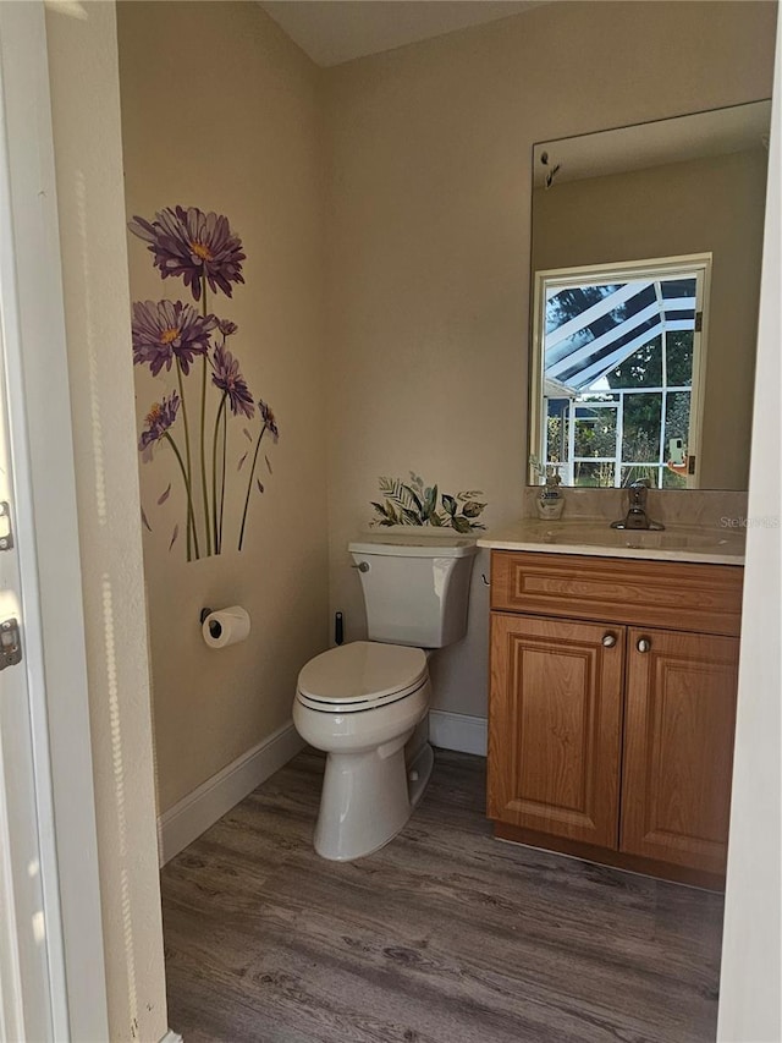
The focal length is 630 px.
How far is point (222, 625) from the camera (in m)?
1.84
